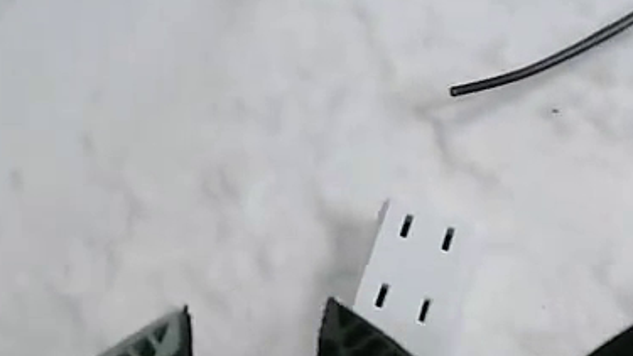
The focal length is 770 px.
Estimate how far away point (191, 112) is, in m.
0.228
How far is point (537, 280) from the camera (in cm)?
19.7
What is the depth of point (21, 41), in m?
0.246
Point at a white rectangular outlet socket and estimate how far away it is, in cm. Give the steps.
Position in the image: (416, 275)
Endpoints: (366, 268), (461, 297)
Size in pixels = sqrt((461 - 366)^2 + (297 - 268)^2) = 99 px
Real size ≈ 2.4 cm
Distance from the camera = focal length * real size / size in pixels = 770 * 2.4 / 99 = 18.7 cm
